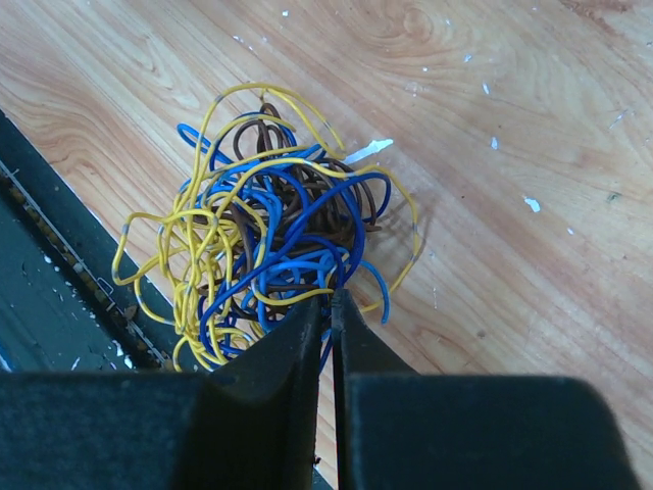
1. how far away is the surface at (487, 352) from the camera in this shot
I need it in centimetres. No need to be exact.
16
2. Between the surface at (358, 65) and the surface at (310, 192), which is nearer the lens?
surface at (310, 192)
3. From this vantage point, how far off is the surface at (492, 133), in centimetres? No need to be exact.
16
